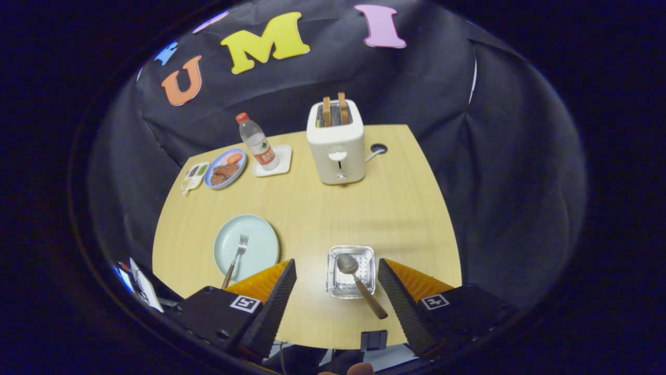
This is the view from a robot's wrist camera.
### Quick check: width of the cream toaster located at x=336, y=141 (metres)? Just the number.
0.111

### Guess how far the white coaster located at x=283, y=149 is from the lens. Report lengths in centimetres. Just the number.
56.6

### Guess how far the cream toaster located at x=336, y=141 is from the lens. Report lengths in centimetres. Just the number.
31.7

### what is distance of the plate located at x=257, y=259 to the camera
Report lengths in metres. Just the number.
0.339

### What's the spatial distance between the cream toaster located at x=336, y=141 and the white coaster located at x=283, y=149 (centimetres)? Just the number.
32.2

